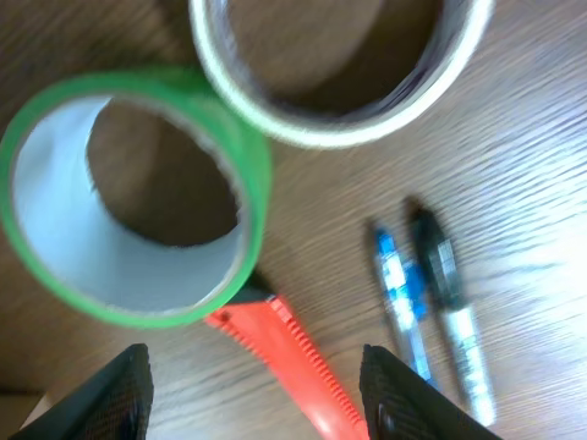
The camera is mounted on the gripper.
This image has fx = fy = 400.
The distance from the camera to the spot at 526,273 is 19.1 cm.
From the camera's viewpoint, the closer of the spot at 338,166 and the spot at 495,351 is the spot at 338,166.
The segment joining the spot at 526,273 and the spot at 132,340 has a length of 20.1 cm.
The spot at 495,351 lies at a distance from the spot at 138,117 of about 20.7 cm.
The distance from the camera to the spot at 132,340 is 21.3 cm.
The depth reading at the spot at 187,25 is 14.6 cm.
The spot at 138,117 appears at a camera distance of 16.1 cm.
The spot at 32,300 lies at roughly 20.2 cm from the camera.
